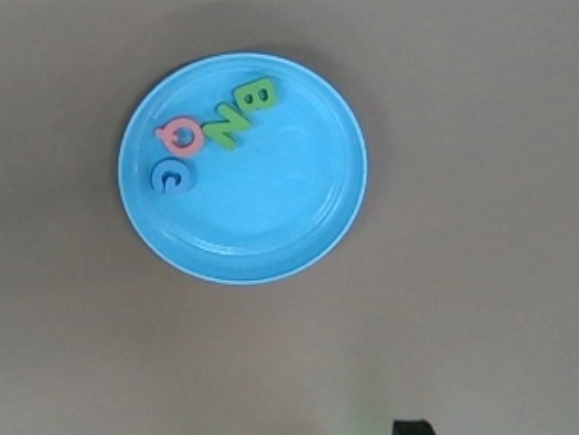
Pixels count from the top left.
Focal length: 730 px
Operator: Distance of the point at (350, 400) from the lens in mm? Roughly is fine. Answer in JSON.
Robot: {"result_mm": 713}
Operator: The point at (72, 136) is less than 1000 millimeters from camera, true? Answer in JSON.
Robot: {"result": true}
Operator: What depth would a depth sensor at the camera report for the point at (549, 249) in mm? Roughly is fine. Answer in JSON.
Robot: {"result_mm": 660}
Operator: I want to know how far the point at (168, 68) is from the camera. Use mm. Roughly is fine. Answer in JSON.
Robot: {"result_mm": 559}
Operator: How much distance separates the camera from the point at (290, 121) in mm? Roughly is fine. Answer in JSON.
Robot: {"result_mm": 582}
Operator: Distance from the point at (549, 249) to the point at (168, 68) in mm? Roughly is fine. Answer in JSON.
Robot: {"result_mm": 366}
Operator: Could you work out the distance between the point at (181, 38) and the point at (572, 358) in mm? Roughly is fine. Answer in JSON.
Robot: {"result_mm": 468}
